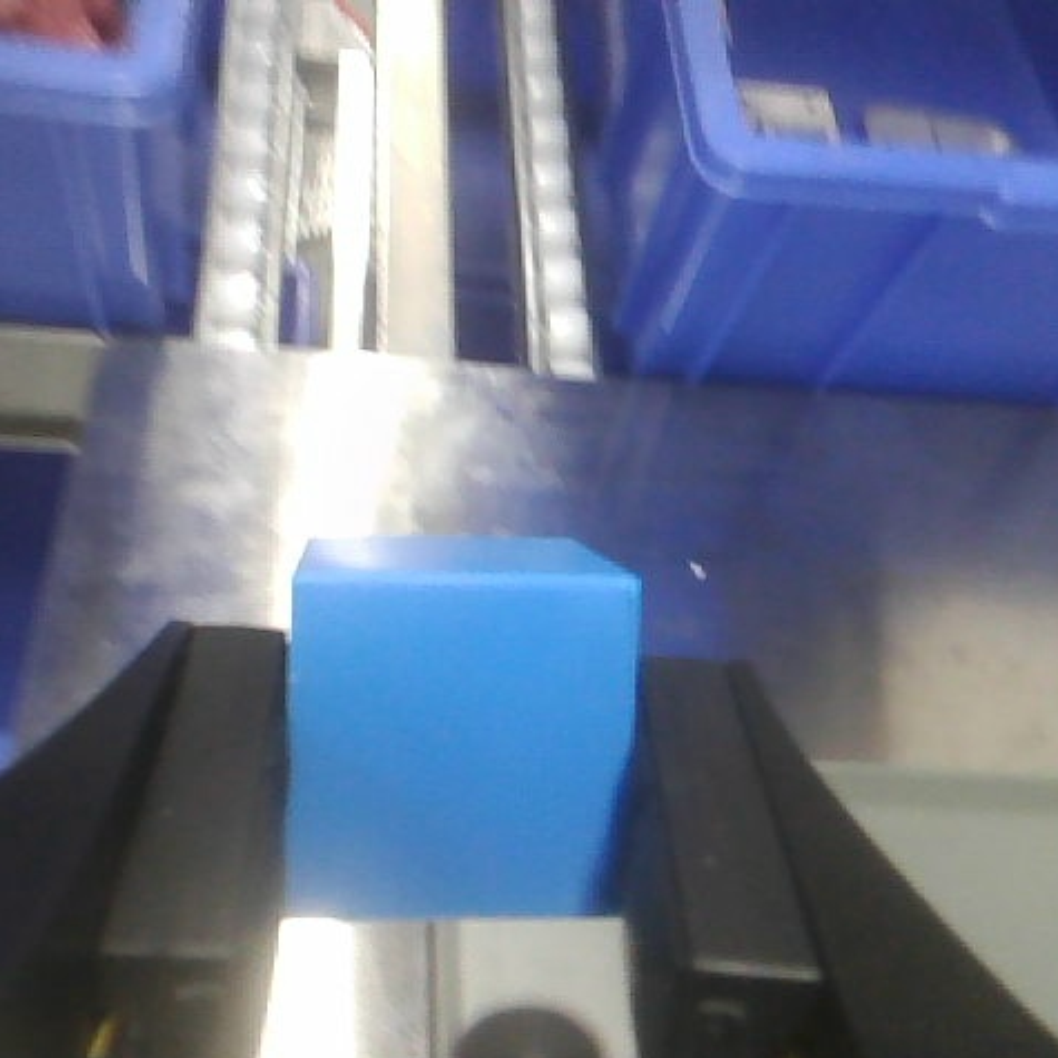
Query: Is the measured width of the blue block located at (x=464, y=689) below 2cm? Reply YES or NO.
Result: NO
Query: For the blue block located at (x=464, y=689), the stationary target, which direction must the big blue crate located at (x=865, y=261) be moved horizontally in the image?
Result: left
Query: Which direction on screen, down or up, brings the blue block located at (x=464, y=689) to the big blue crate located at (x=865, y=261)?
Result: up
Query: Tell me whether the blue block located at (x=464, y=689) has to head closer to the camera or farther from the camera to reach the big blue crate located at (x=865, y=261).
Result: farther
